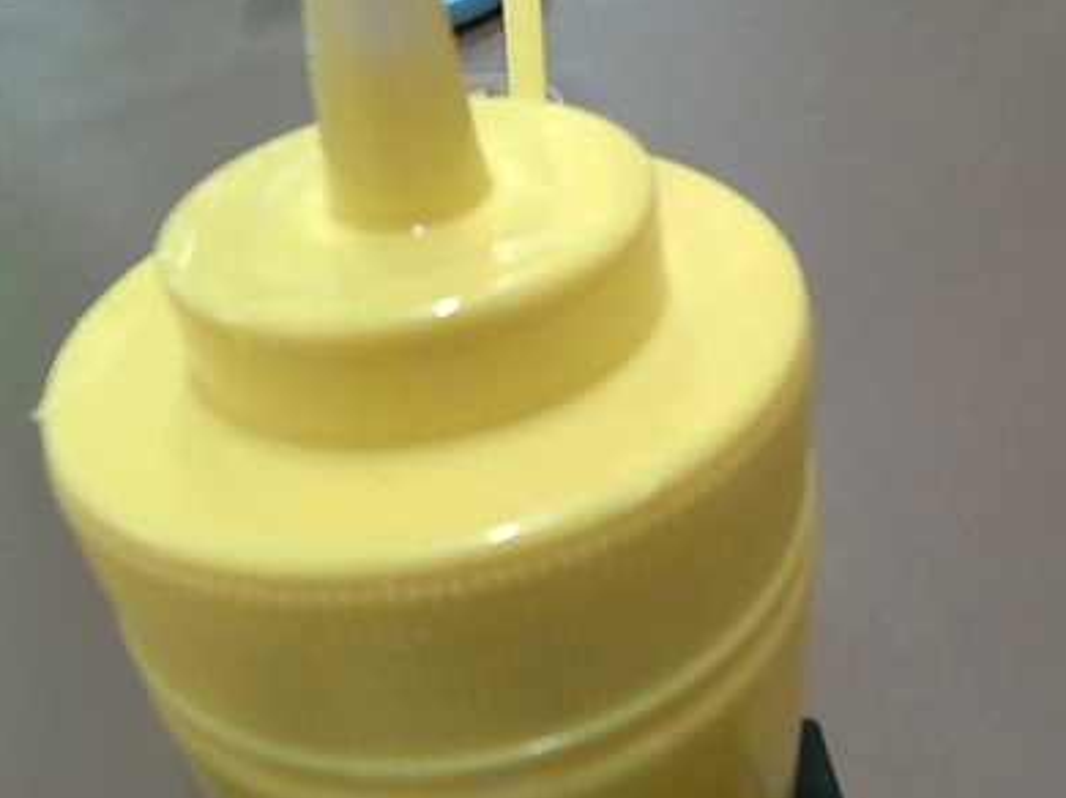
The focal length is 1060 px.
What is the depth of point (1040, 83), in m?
0.535
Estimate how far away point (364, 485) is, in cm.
6.8
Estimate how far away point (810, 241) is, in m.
0.466
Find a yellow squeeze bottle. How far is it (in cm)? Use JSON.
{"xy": [427, 438], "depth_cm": 7.0}
